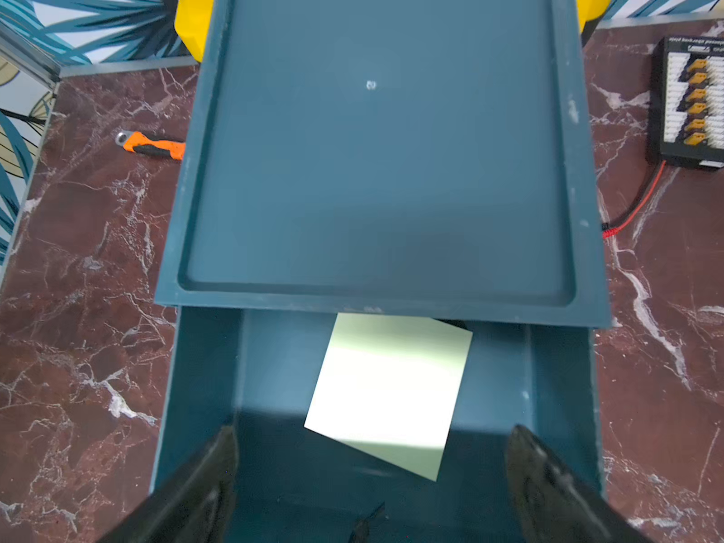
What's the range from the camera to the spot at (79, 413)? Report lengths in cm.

38.4 cm

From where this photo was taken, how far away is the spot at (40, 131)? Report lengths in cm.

54.9 cm

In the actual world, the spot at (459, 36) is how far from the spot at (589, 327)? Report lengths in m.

0.135 m

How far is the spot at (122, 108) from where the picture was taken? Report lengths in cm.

47.4 cm

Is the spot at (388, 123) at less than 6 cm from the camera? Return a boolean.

false

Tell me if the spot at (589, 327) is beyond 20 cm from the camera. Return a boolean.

false

